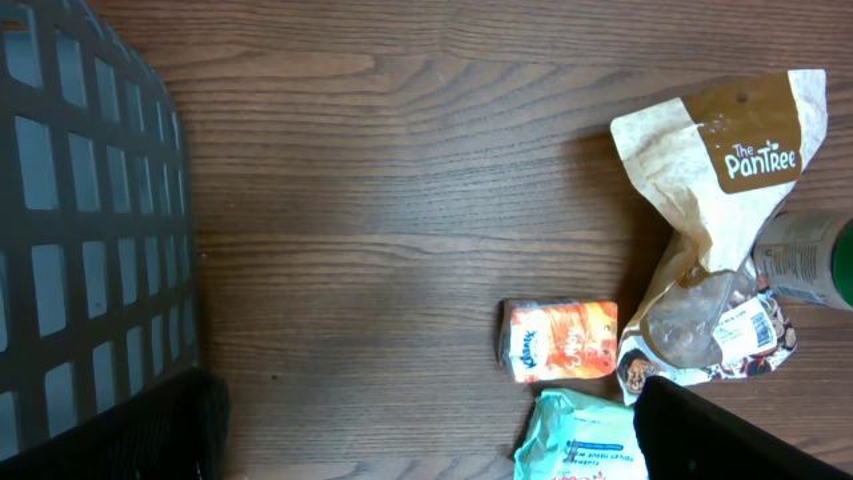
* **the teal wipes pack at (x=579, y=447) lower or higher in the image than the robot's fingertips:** lower
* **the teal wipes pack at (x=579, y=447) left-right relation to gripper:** right
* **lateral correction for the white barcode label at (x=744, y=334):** right
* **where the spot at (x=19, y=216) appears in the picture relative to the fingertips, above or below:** above
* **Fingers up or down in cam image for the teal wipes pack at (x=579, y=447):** down
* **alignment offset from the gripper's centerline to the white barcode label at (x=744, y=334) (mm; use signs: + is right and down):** 224, 120
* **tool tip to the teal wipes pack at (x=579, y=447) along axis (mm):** 132
